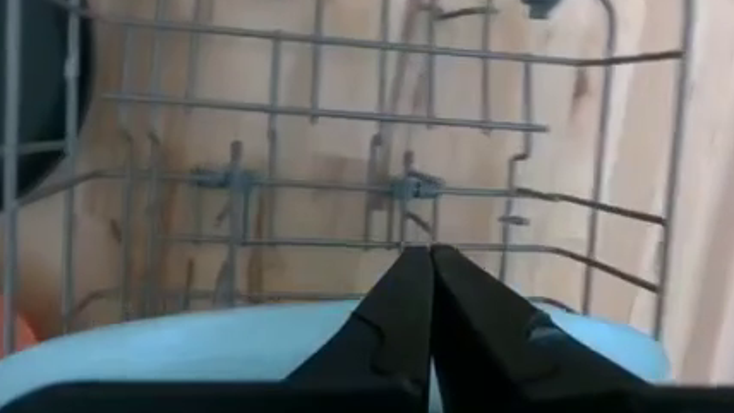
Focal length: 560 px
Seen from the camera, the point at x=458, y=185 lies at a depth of 375 mm.
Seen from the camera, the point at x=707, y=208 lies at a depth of 423 mm.
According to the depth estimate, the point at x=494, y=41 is 364 mm from the camera.
